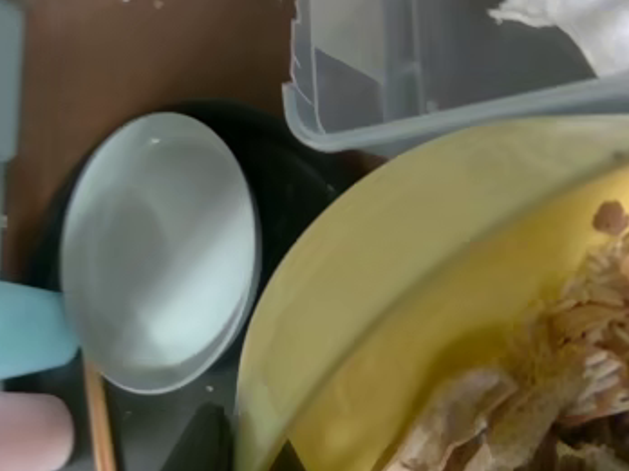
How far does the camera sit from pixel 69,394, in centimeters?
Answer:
44.1 cm
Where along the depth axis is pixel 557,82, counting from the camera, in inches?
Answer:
10.8 in
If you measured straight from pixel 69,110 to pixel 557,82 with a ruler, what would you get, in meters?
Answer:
0.387 m
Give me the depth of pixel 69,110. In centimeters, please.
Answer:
48.8 cm
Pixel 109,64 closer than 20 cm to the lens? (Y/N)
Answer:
N
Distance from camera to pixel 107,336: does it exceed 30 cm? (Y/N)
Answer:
Y
